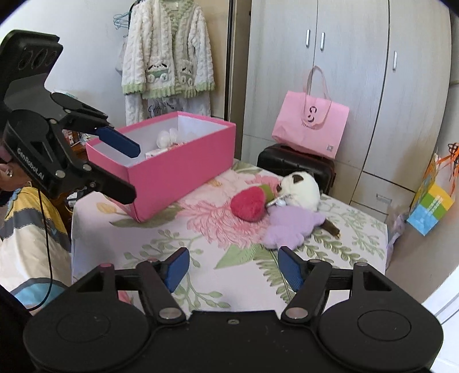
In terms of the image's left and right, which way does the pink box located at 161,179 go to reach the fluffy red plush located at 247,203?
right
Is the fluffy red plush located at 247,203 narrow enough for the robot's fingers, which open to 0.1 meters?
yes
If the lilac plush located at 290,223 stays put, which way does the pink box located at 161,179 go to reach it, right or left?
right
